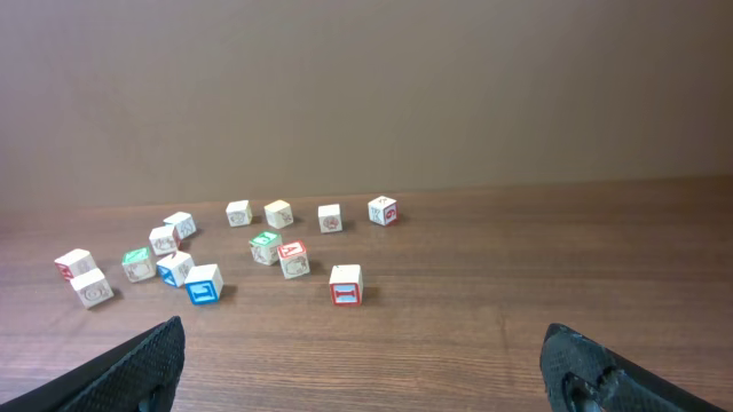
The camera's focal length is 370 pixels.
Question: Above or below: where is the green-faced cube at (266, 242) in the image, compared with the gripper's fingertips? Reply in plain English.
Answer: The green-faced cube at (266, 242) appears above the gripper's fingertips in the image.

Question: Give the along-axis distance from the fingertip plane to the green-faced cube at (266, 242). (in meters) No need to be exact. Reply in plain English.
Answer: Along the gripper's pointing direction, the green-faced cube at (266, 242) lies ahead of the fingertips by 0.33 meters.

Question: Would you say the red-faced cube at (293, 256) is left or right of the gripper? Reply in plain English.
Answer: The red-faced cube at (293, 256) is positioned to the gripper's left.

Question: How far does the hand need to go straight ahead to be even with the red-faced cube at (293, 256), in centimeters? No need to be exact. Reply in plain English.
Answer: Along where the gripper points, the separation between its tips and the red-faced cube at (293, 256) is 29 centimeters.

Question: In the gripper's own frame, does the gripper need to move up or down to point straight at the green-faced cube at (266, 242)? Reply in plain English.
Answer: To aim directly at the green-faced cube at (266, 242), the end effector must shift, in its own frame, down.

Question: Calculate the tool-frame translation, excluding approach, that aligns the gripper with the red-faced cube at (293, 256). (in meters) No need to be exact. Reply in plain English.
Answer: To center the red-faced cube at (293, 256) on the tool axis, the gripper moves 0.08 meters left and 0.16 meters down.

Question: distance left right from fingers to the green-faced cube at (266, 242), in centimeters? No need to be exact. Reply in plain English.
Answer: Measured left/right from the fingertips, the green-faced cube at (266, 242) sits 12 centimeters left.

